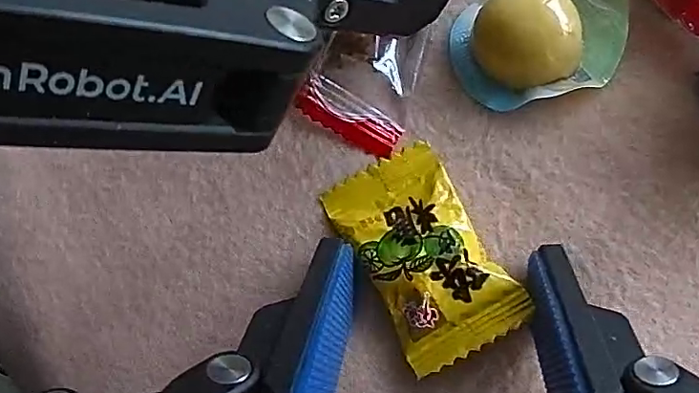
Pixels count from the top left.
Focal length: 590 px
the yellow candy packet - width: 2.4 centimeters
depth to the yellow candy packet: 12.5 centimeters
